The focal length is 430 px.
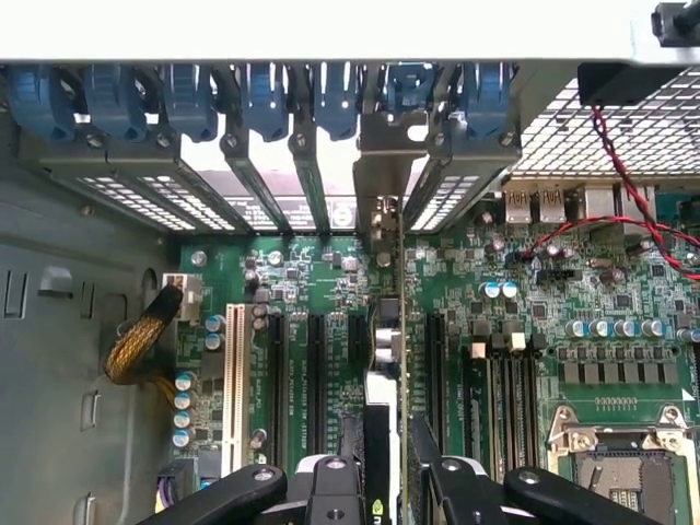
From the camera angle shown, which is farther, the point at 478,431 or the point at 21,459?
the point at 478,431

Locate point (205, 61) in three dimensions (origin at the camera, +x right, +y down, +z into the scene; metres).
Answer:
(-0.030, -0.043, 0.088)

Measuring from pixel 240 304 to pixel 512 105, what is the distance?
153 mm

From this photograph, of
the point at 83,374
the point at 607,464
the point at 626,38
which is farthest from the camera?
the point at 607,464

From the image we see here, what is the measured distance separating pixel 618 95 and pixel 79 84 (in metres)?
0.14

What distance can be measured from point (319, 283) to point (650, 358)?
0.18 m

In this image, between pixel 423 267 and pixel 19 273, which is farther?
pixel 423 267

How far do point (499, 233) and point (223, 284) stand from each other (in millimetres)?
151

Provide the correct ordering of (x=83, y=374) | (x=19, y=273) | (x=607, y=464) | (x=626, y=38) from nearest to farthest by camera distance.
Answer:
(x=626, y=38) → (x=19, y=273) → (x=83, y=374) → (x=607, y=464)

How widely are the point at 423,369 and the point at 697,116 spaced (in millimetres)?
153

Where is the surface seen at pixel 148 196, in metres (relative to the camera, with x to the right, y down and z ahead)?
(-0.075, -0.027, 0.160)

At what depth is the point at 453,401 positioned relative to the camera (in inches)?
8.77

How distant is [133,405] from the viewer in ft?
0.65

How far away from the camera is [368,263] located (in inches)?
9.17

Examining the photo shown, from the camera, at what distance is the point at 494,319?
0.23m

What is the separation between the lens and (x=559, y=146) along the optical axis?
170mm

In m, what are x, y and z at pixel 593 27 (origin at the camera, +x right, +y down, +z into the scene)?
(0.050, -0.049, 0.087)

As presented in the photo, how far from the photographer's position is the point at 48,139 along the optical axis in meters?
0.12

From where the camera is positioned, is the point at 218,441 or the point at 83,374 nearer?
the point at 83,374

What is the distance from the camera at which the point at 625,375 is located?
22.0cm

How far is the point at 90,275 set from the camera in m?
0.17

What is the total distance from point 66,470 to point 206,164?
0.12m

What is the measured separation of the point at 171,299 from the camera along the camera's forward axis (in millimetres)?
178
